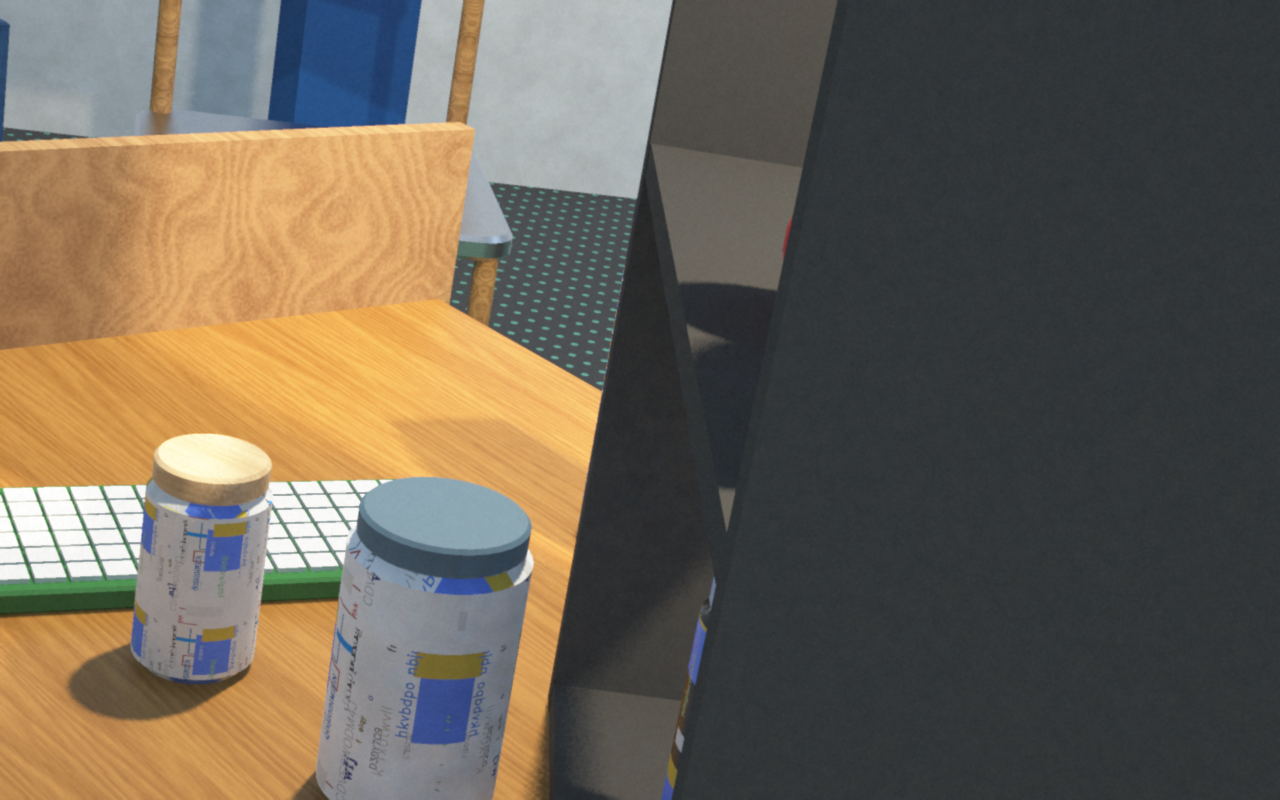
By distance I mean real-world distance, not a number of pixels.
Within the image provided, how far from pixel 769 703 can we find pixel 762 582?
38 mm

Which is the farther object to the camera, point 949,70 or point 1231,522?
point 1231,522

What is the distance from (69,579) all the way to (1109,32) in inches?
29.77

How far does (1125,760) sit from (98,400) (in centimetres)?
93.4

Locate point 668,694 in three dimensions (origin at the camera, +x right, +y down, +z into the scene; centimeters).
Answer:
(1.5, 15.6, 109.3)

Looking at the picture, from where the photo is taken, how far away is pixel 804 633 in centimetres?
56.9

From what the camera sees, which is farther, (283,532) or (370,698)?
(283,532)

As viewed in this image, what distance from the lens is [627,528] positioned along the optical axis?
1057 mm

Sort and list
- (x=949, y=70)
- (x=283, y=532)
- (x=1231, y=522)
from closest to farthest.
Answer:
(x=949, y=70), (x=1231, y=522), (x=283, y=532)

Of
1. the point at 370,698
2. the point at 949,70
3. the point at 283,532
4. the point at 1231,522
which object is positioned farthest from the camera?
the point at 283,532

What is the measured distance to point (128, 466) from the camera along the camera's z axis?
1.285 metres

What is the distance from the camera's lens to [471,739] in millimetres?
953

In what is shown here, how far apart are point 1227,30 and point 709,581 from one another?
59.8cm

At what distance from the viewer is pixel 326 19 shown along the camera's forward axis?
9.647 feet

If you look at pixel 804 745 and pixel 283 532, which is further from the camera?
pixel 283 532

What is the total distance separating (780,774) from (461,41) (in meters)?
2.182

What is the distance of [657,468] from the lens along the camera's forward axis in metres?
1.045

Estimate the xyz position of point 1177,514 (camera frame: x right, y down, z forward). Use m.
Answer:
(0.146, 0.031, 0.561)

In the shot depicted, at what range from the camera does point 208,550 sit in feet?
3.359

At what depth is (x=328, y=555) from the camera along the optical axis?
1.181 m

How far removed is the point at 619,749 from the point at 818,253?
555mm

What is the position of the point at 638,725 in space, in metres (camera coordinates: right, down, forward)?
(-0.001, 0.168, 1.063)

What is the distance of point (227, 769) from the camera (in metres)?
0.990
